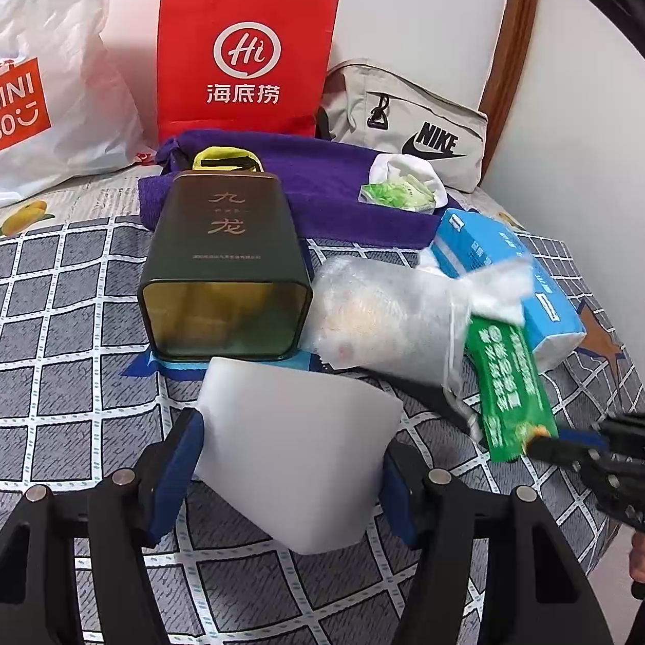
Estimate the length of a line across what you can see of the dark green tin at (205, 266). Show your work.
Actual span ≈ 7.5 cm
Edge pixels: (143, 266), (305, 266)
Span in pixels = 305 - 143 = 162 px
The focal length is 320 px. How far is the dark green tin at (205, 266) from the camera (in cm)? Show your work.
Distance from the camera = focal length * actual span / span in pixels = 320 * 7.5 / 162 = 14.8 cm
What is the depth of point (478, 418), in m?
0.17
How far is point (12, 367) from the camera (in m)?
0.14
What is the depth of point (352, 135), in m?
0.40
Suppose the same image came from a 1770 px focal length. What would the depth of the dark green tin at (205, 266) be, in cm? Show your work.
Distance from the camera = focal length * actual span / span in pixels = 1770 * 7.5 / 162 = 81.9 cm
